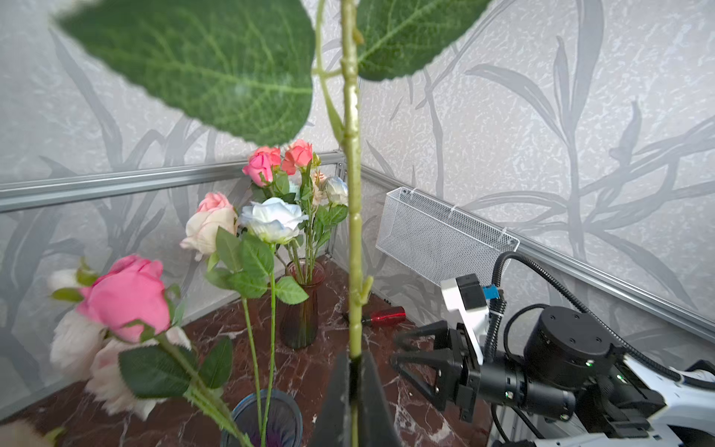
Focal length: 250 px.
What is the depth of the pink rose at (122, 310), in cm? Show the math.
Real span ≈ 5.7 cm
Endpoints: (115, 262), (127, 341)
Span in the image = sqrt((127 - 115)^2 + (341 - 262)^2) = 80 px
Depth = focal length * real span / span in the image = 250 * 5.7 / 80 = 17.8 cm
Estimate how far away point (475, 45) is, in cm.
60.5
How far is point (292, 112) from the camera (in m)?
0.071
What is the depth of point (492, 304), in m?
0.307
